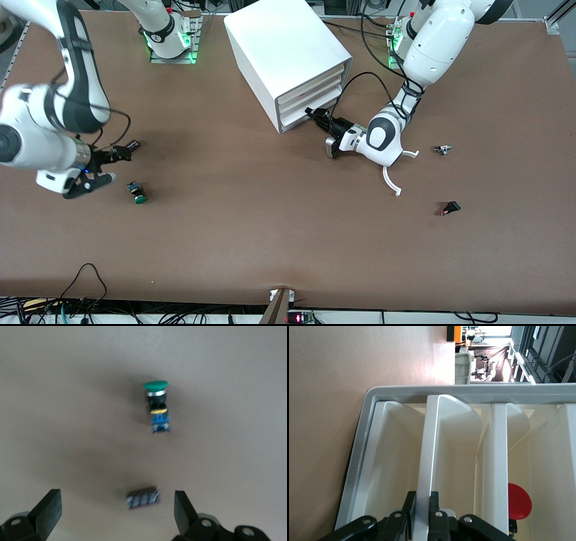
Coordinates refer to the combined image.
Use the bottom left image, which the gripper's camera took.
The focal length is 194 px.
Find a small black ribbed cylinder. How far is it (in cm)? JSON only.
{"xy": [143, 498], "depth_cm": 36.9}
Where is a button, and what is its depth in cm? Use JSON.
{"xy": [156, 407], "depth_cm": 30.1}
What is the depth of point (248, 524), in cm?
40.2
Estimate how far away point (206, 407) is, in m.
0.33
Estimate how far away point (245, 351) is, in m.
0.29
